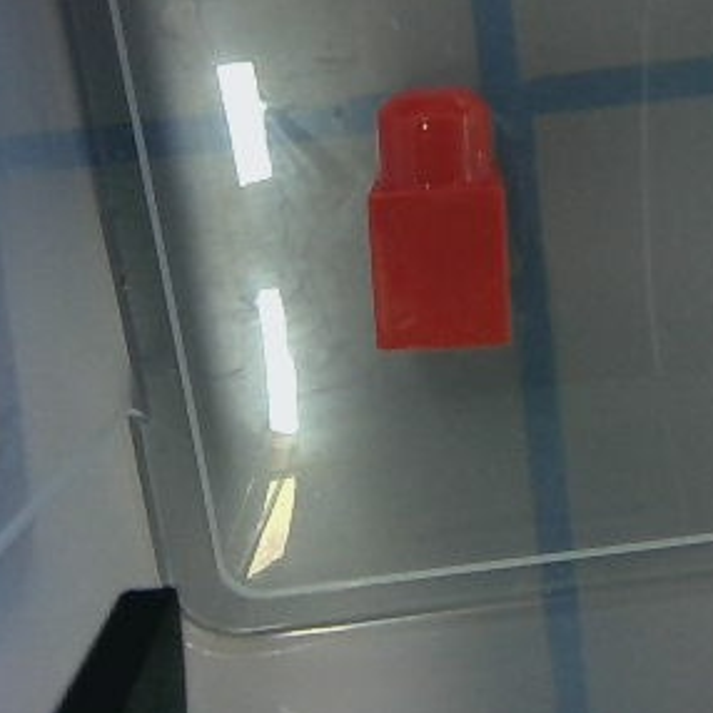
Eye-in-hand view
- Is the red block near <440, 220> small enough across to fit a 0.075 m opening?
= Yes.
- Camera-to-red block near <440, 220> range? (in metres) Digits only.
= 0.259
